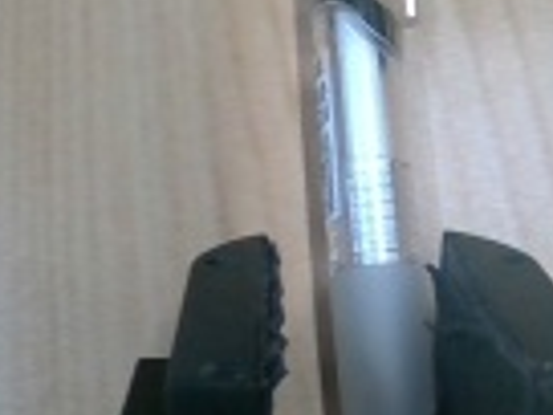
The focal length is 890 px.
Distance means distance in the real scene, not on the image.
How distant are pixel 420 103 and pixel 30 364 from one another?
0.209 ft

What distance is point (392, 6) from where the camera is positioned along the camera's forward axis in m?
0.131

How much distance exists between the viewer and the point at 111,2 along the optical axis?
0.133m

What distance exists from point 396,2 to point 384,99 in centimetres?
1.8

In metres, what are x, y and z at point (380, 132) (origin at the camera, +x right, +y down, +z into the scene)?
(0.014, -0.010, 0.118)

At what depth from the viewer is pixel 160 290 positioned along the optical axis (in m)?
0.116

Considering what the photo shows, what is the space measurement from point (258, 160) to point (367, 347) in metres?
0.043

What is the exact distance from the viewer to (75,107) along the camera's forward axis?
0.126 m

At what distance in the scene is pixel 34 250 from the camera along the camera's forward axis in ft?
0.389

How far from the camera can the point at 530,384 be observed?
0.215 feet

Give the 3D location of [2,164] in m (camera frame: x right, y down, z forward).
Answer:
(-0.038, -0.006, 0.123)

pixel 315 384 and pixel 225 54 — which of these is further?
pixel 225 54

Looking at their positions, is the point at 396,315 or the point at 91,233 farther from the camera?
the point at 91,233

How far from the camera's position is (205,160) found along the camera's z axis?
12.3 centimetres

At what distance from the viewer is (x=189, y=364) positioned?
0.071 m

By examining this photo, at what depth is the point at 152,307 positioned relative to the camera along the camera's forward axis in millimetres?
115

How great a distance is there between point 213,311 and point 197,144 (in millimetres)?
49

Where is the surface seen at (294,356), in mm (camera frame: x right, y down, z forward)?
(2, 16, 93)

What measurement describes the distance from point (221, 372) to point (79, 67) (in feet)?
0.236

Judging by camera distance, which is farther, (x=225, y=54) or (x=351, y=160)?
(x=225, y=54)

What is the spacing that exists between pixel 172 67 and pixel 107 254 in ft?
0.096
